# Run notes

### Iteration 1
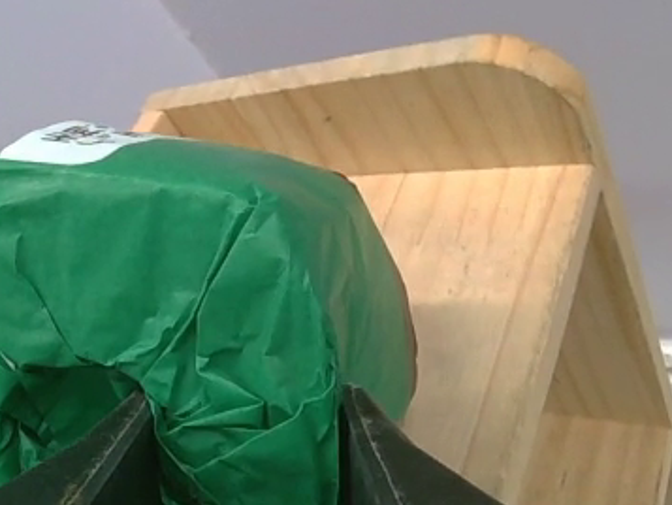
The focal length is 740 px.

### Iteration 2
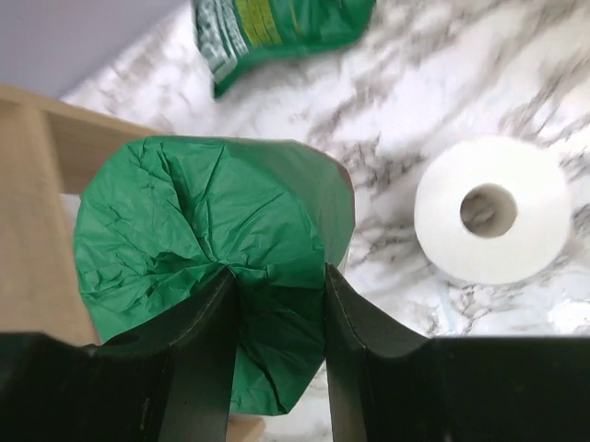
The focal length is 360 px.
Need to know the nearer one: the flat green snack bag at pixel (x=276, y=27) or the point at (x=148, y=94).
The closer one is the flat green snack bag at pixel (x=276, y=27).
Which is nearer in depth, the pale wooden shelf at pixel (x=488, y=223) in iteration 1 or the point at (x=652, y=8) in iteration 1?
It's the pale wooden shelf at pixel (x=488, y=223) in iteration 1.
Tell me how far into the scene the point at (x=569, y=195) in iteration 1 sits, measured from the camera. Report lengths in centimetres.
Maybe 27.2 cm.
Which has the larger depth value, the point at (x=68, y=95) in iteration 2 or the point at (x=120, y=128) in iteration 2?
The point at (x=68, y=95) in iteration 2 sits farther back.
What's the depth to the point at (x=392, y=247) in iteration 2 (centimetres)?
It's 39.9 cm away.
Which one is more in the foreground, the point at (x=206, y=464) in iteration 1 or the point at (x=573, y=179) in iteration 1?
That would be the point at (x=206, y=464) in iteration 1.
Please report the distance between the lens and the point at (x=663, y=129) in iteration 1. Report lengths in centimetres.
I'd estimate 51.3 cm.
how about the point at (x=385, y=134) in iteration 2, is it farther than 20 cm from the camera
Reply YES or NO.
YES
